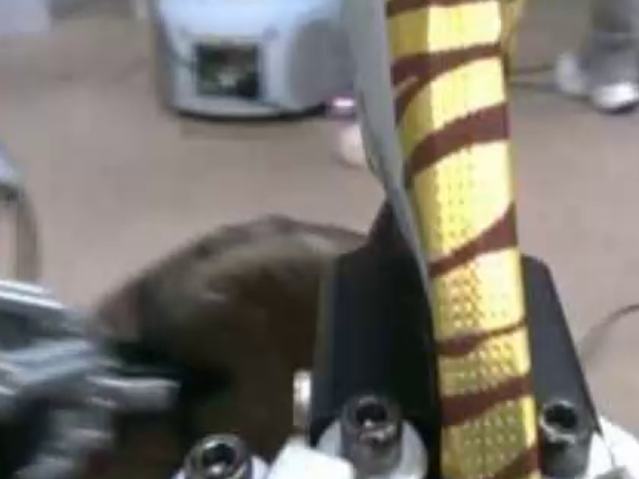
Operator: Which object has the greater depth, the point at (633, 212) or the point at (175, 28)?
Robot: point at (175, 28)
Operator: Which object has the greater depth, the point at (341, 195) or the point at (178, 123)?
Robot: point at (178, 123)
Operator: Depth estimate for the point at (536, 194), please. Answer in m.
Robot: 1.52
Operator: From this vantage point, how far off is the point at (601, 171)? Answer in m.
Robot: 1.59
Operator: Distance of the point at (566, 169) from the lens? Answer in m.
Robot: 1.60
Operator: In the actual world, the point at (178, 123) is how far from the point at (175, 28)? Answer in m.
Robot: 0.18
